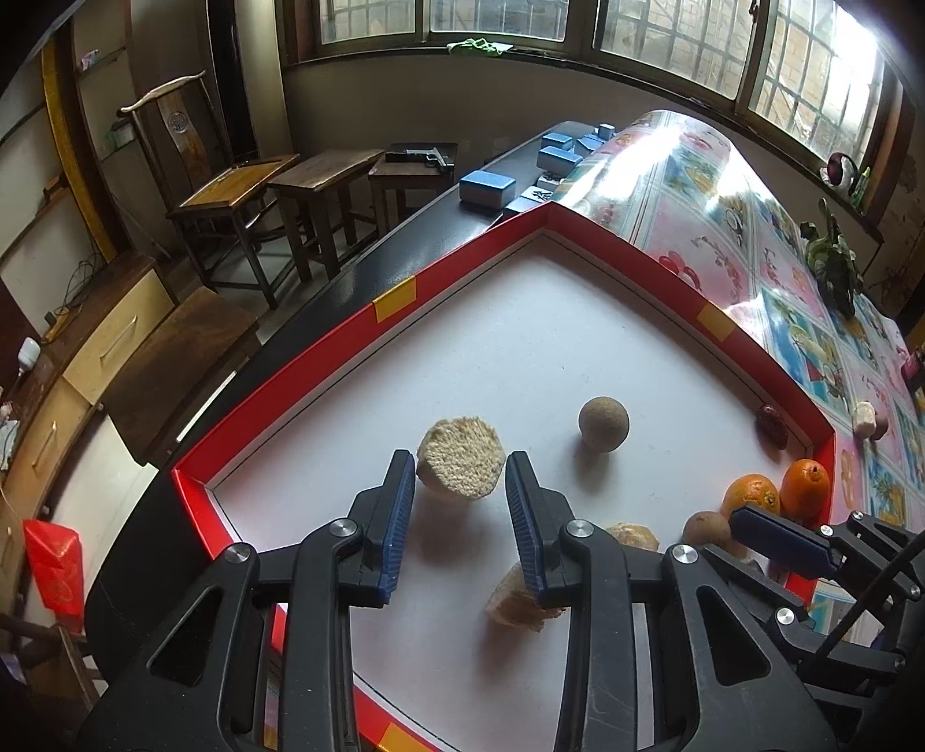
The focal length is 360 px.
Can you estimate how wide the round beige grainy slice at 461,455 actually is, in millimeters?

29 mm or so.

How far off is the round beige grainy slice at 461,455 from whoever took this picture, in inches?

Maybe 4.5 in.

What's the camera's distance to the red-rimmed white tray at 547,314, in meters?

0.189 m or so.

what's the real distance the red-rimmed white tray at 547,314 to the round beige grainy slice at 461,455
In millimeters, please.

107 mm or so.

